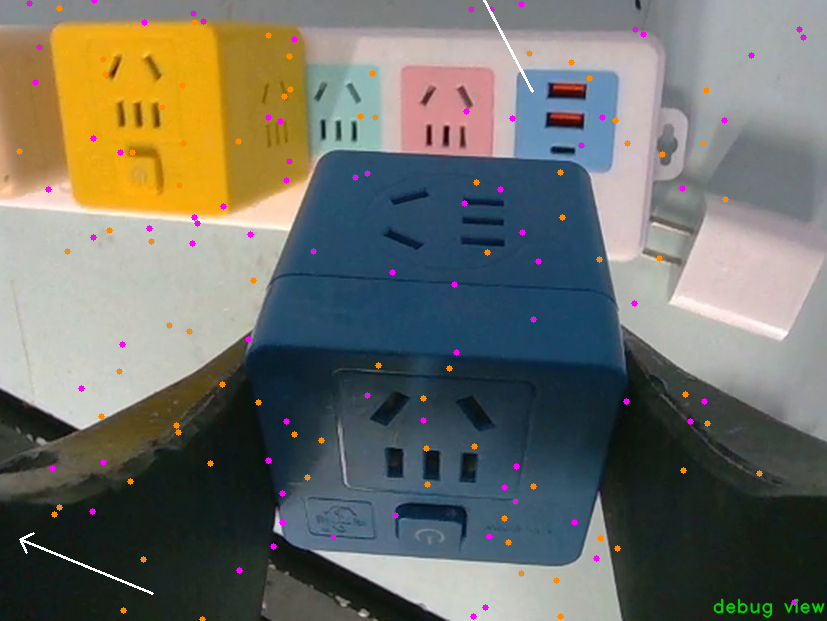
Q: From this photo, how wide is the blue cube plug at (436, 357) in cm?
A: That'd be about 5.5 centimetres.
